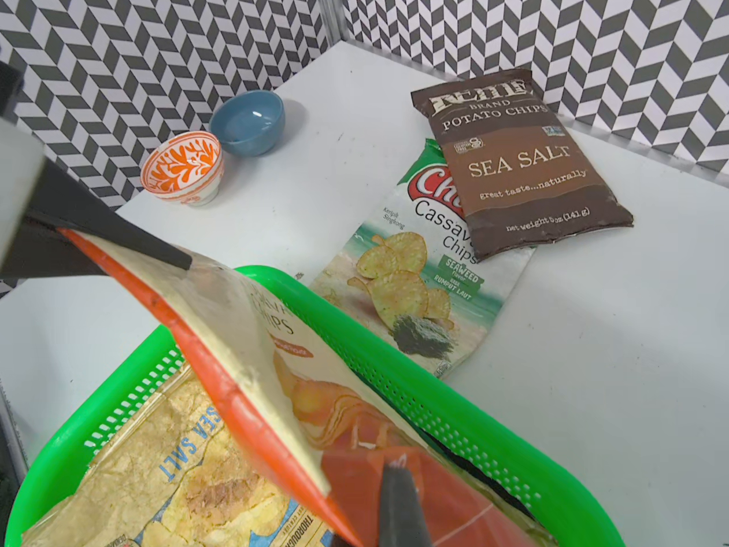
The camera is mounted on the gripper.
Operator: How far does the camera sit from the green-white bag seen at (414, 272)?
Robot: Roughly 43.0 cm.
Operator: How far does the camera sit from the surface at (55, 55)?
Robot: Roughly 47.1 cm.
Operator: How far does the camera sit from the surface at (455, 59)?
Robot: Roughly 57.6 cm.
